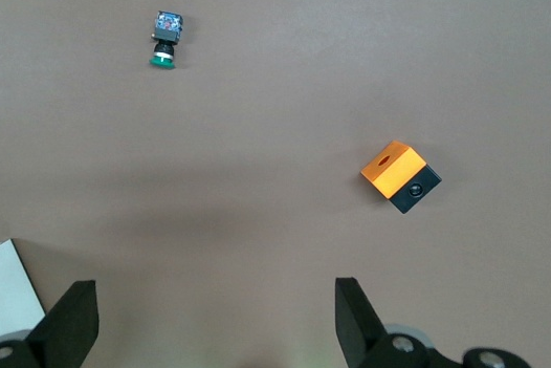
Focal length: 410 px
Does the orange block stretch wider than 0.03 meters?
=> Yes
